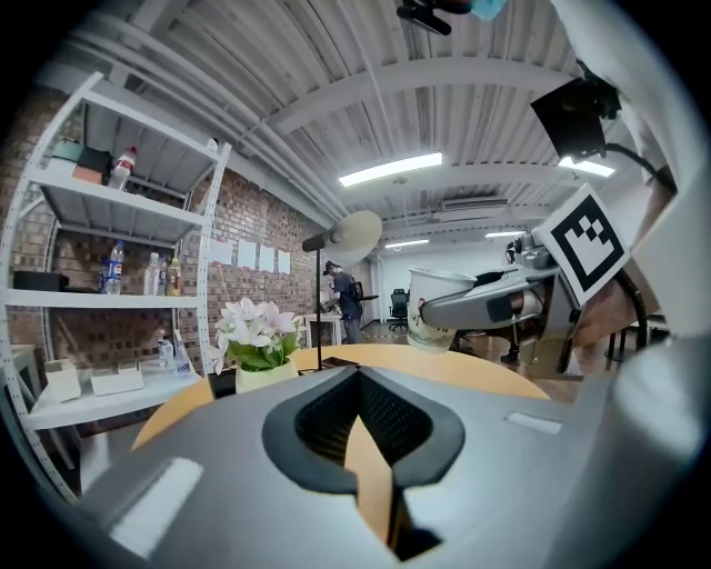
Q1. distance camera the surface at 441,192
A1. 112.1in

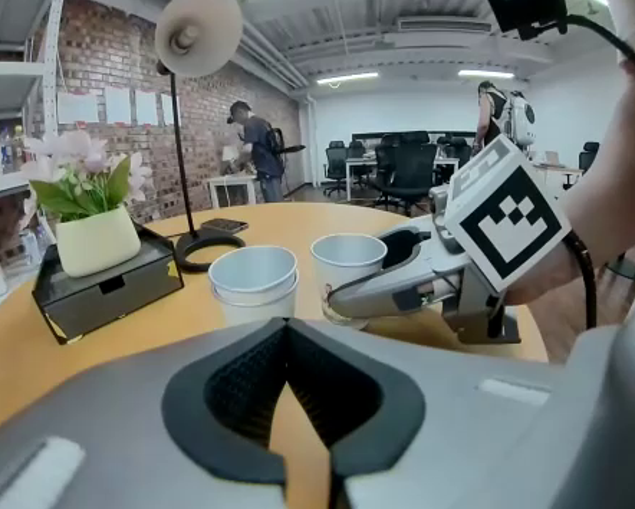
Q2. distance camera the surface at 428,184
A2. 91.0in

